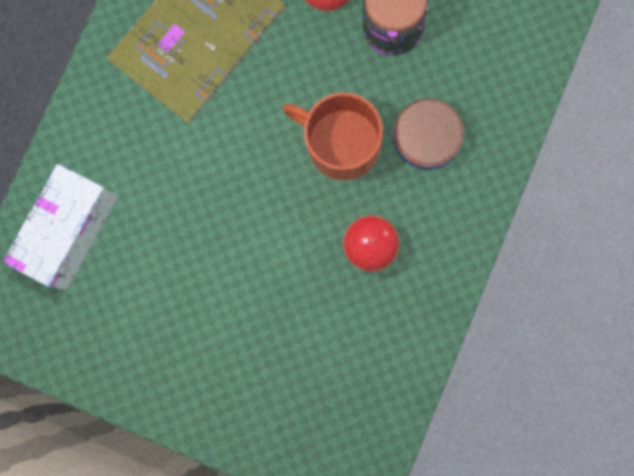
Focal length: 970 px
the mug seen at (340, 135) depth estimate = 1205 millimetres.
the box seen at (61, 228) depth (from camera) = 1137 millimetres.
camera depth of the book seen at (196, 33) = 1216 millimetres.
the can seen at (428, 134) depth estimate = 1169 millimetres.
pixel (410, 24) z distance from camera = 1113 millimetres.
camera depth of pixel (217, 31) = 1215 millimetres.
